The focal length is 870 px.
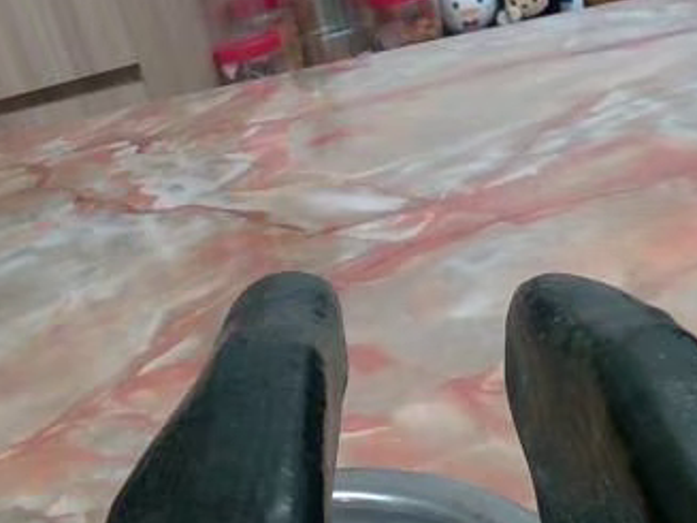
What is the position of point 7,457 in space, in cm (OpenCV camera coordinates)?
(-12.2, 6.9, 29.5)

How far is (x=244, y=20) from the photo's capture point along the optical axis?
52.19 inches

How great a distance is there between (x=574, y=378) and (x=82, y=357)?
12.28 inches

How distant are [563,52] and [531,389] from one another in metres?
0.57

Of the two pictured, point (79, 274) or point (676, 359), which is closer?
point (676, 359)

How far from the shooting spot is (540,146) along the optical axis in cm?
46.2

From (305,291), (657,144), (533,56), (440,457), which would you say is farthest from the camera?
(533,56)

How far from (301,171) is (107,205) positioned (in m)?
0.14

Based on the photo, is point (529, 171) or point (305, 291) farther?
point (529, 171)

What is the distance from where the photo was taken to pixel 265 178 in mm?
527

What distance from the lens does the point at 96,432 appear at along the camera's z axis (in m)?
0.30

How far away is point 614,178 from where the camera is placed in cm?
40.2

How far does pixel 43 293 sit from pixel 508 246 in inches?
9.45

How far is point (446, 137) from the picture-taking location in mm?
515

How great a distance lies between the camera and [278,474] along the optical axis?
62mm

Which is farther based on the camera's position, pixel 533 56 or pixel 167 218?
pixel 533 56

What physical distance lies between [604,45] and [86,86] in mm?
746

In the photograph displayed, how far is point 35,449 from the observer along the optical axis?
0.30 meters

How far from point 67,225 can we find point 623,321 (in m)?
0.51

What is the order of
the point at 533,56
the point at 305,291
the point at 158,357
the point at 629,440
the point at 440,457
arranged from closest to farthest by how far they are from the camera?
the point at 629,440 → the point at 305,291 → the point at 440,457 → the point at 158,357 → the point at 533,56

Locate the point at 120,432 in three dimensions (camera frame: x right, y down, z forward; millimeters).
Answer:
(-80, 59, 294)

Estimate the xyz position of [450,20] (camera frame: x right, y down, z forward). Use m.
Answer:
(0.166, -0.395, 1.479)

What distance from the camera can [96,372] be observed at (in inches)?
13.42
